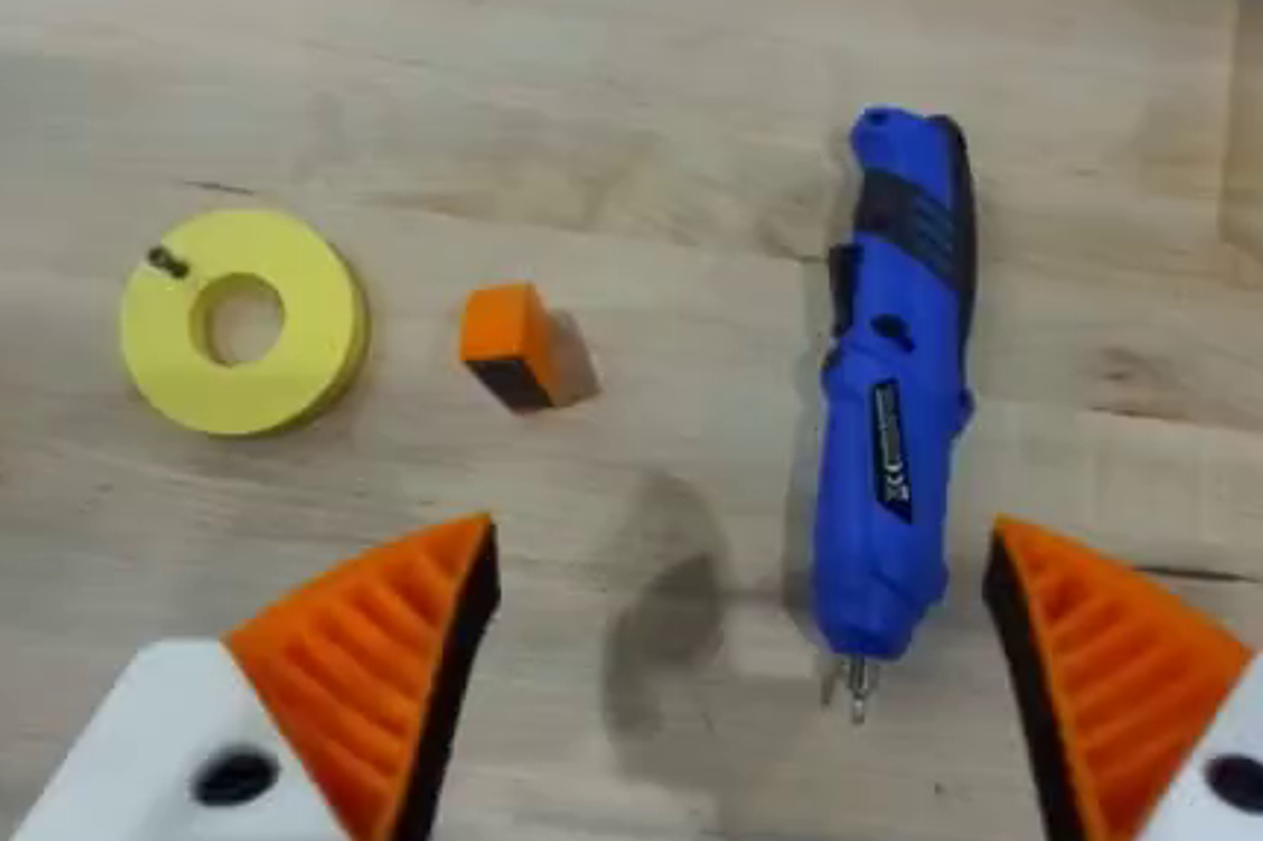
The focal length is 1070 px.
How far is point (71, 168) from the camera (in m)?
0.434
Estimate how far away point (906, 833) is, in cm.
40.2
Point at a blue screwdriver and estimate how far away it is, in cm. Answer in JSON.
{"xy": [898, 402], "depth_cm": 38.0}
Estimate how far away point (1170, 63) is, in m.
0.447
